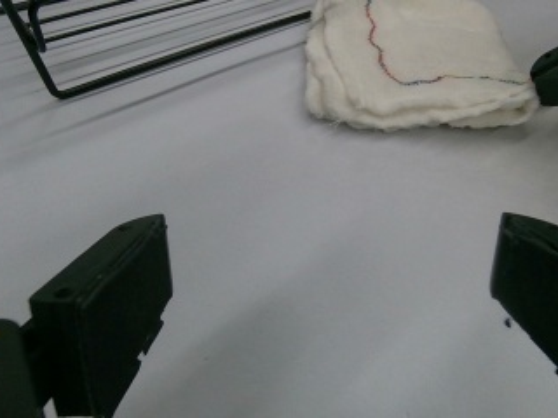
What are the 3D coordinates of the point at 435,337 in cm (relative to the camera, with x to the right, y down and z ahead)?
(6.0, 5.0, 14.4)

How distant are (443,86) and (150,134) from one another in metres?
0.167

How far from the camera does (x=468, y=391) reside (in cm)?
13.3

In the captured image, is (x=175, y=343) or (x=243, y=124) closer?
(x=175, y=343)

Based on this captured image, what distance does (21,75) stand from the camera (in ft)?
0.723

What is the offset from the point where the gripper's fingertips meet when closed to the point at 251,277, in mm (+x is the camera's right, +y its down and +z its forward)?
(-24, 20, 41)

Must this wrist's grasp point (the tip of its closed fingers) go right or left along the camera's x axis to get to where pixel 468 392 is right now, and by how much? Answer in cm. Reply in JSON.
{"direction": "right", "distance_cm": 5.5}

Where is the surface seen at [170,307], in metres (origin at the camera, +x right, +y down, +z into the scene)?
(-0.041, 0.037, 0.145)

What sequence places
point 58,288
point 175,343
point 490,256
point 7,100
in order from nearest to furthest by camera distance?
point 58,288
point 175,343
point 490,256
point 7,100

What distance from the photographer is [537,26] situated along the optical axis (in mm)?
306

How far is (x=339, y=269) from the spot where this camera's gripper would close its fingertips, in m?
0.051

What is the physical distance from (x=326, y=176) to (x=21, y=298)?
5.44 inches

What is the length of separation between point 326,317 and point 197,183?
0.087 metres

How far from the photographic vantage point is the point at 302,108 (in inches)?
8.68

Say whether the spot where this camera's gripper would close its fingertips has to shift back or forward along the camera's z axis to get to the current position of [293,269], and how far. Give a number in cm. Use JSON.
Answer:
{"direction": "forward", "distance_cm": 4.5}

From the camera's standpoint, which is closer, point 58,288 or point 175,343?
point 58,288

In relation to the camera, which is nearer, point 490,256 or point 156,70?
point 490,256

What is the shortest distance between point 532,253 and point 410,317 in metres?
0.085

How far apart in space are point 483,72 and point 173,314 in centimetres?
22.3

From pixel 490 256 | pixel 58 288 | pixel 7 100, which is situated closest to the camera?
pixel 58 288

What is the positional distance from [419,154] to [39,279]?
0.187m

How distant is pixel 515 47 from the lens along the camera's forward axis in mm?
282

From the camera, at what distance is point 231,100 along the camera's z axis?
0.724 feet

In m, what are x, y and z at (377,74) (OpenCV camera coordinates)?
(0.058, -0.079, 0.219)

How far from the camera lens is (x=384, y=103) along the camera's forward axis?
0.206 meters

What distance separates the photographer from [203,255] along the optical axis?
6.27 inches

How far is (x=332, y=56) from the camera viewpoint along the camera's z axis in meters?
0.227
